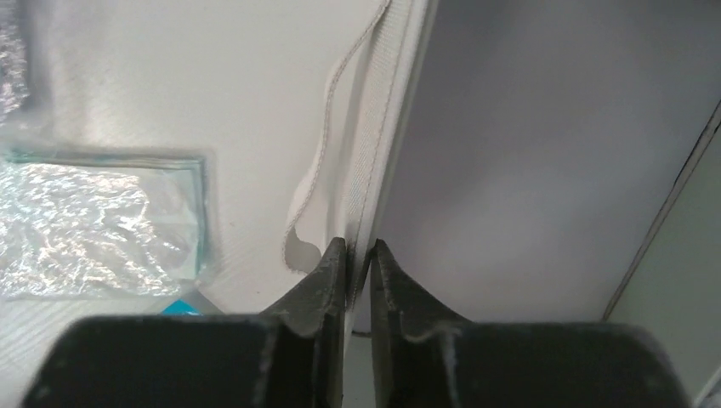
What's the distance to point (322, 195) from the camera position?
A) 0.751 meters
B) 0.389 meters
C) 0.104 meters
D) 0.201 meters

D

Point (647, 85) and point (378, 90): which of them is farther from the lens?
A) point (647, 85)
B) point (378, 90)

A

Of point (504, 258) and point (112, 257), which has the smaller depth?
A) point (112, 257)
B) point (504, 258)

A

